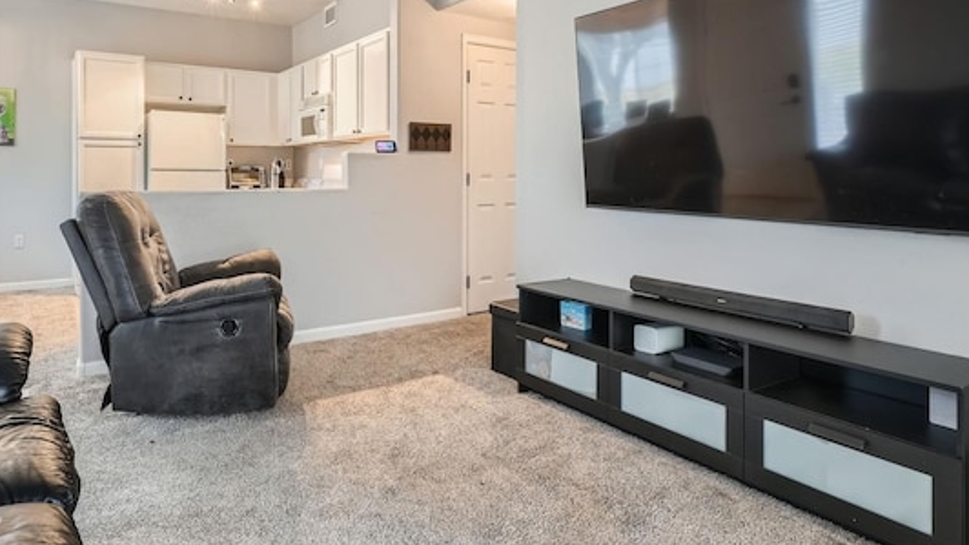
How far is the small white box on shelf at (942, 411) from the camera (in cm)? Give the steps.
Edges: (942, 389), (943, 427)
True span ≈ 11.7 cm
Span in pixels = √((943 − 942)² + (427 − 389)²) = 38 px
Focal length ≈ 620 px
Depth = focal length × true span / span in pixels = 620 × 11.7 / 38 = 190.9 cm
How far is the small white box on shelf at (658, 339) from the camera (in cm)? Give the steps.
Edges: (633, 339), (684, 339)
True span ≈ 22.2 cm
Span in pixels = 684 − 633 = 51 px
Depth = focal length × true span / span in pixels = 620 × 22.2 / 51 = 269.9 cm
